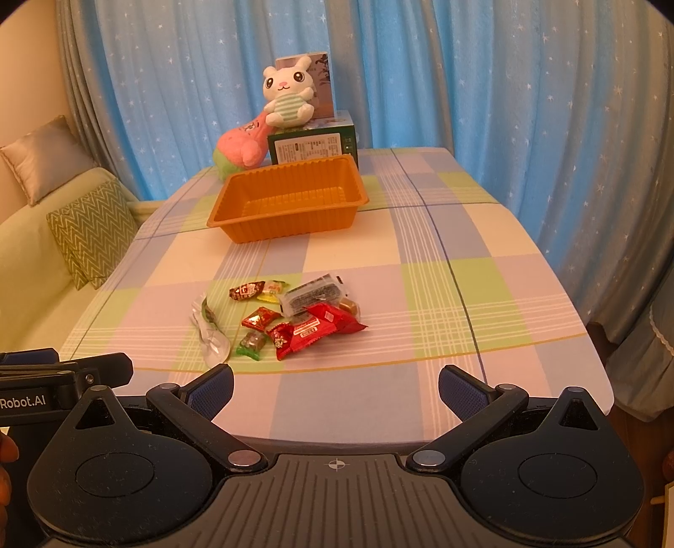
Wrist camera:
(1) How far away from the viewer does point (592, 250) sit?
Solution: Around 91.4 cm
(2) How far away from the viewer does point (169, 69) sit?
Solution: Around 90.9 cm
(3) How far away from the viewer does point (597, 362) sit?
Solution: Around 27.8 cm
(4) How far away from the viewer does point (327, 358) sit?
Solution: Around 34.6 cm
